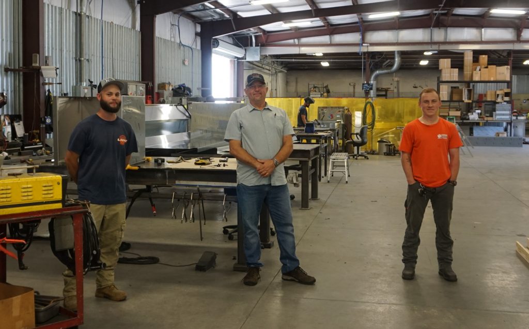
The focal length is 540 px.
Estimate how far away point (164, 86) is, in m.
12.219
